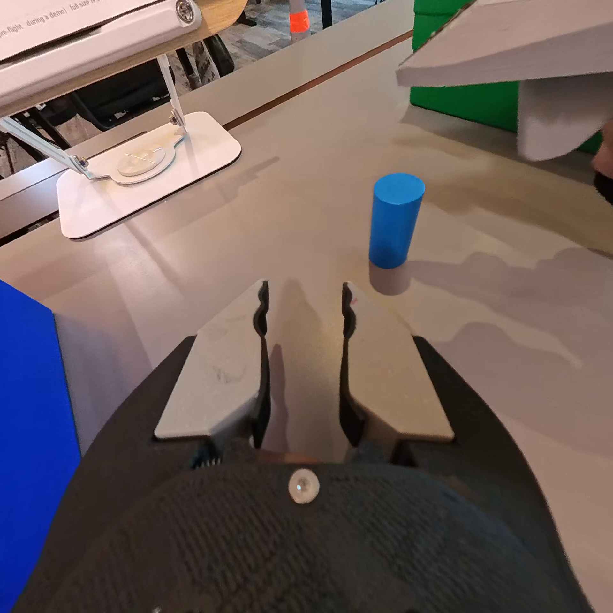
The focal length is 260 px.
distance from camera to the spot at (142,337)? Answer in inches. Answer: Somewhere near 8.1 in.
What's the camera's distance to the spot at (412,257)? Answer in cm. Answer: Maybe 20.2 cm.
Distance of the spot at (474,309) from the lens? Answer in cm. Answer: 17.4 cm, roughly.
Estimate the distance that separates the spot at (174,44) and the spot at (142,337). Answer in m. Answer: Approximately 0.235 m.
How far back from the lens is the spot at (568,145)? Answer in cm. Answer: 10.2 cm or so.
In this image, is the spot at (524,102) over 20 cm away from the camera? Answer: no
